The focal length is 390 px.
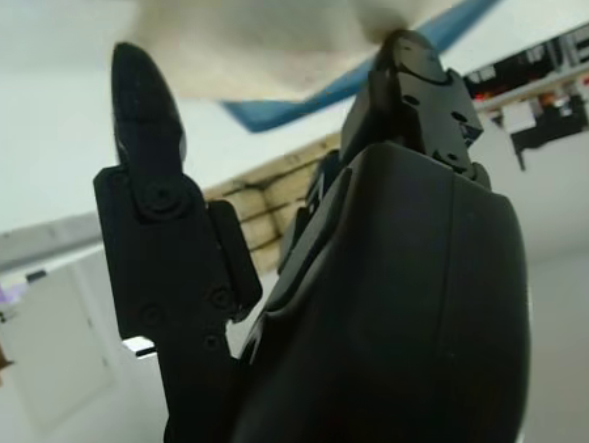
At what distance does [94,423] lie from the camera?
11.586 ft

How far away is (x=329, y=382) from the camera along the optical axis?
55 mm

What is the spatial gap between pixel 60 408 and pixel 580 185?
17.728 feet

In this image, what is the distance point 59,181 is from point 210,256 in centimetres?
30.9

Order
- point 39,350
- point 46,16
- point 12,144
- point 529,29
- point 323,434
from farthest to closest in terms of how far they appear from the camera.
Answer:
point 39,350 > point 529,29 > point 12,144 > point 46,16 > point 323,434

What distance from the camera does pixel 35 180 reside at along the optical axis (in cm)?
28.9

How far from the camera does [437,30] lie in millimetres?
286

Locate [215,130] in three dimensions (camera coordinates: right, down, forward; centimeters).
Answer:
(-7.2, -8.2, 35.2)

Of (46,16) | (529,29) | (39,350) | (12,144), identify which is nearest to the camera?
(46,16)

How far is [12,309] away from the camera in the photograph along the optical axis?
10.099 feet

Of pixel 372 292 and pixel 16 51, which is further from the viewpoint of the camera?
pixel 16 51

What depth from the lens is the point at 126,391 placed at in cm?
395.3

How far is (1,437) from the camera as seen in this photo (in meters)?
2.768

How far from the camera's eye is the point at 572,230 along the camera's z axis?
4353mm

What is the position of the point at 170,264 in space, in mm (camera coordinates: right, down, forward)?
(-24, 8, 74)

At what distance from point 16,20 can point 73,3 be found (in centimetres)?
1.9

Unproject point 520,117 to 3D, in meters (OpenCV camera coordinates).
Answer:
(2.008, -0.930, 3.792)

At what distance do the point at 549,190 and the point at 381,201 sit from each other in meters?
4.924

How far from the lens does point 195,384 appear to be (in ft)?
0.224

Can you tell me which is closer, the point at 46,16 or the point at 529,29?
the point at 46,16

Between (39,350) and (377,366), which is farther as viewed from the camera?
(39,350)

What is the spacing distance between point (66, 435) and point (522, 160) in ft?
16.679
